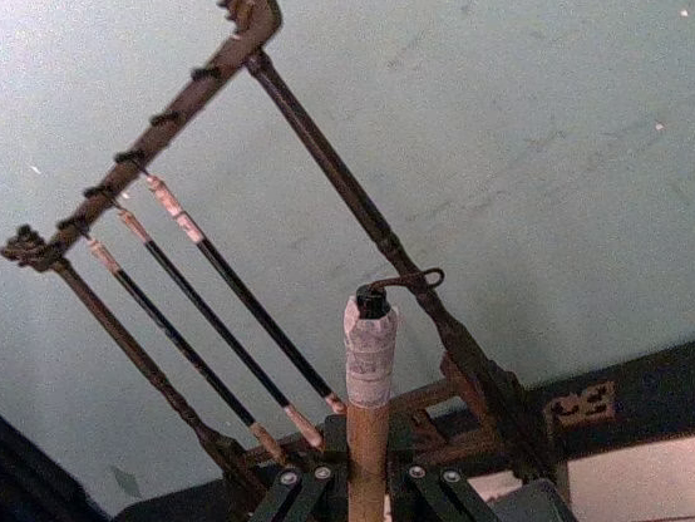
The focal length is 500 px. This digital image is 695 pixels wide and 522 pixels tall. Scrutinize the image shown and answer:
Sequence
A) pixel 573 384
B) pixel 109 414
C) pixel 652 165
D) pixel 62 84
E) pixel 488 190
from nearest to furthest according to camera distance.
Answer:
pixel 652 165 < pixel 488 190 < pixel 573 384 < pixel 62 84 < pixel 109 414

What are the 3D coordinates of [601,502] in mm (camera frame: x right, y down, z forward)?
(155, 147, 297)

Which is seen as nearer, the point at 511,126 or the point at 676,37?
the point at 676,37

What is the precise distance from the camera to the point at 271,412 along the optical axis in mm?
589

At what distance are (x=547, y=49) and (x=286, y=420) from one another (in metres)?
0.468

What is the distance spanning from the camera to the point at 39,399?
79.2 centimetres

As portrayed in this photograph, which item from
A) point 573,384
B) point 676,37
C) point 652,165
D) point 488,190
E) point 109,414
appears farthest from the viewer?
point 109,414

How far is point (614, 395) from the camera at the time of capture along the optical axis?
0.360m

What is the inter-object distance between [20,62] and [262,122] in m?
0.256

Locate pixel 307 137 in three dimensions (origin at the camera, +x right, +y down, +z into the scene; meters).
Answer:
(-0.022, -0.068, 0.272)

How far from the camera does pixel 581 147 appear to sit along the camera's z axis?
1.091 feet

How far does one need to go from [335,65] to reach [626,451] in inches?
12.95

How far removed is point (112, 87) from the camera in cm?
44.1

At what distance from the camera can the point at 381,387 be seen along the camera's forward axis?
0.135 meters

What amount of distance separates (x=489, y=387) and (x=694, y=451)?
0.122 m

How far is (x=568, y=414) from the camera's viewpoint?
372mm

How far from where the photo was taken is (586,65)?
309 millimetres

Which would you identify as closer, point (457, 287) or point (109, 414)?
point (457, 287)

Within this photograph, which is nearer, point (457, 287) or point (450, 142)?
point (450, 142)

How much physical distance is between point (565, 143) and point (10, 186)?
0.575 m

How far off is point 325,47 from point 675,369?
34.1cm

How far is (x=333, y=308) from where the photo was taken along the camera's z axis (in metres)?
0.477

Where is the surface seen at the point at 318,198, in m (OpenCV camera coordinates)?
(-0.025, -0.053, 0.424)
